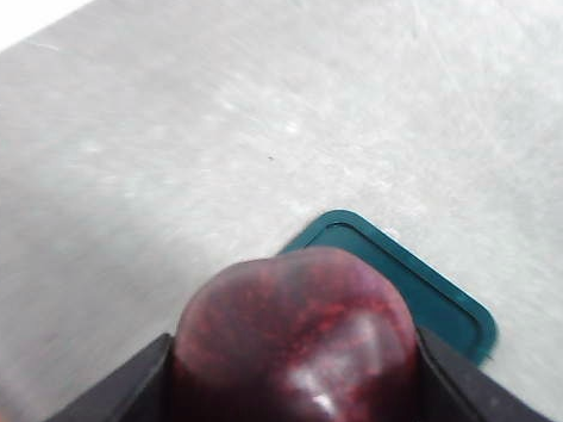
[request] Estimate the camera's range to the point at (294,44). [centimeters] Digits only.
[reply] 57.1
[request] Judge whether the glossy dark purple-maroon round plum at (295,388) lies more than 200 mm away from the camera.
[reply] no
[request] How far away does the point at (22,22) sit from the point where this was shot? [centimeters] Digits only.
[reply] 55.1
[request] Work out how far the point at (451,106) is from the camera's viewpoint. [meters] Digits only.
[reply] 0.528
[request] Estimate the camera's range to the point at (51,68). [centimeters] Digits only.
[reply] 54.2
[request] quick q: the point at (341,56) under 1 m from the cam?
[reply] yes
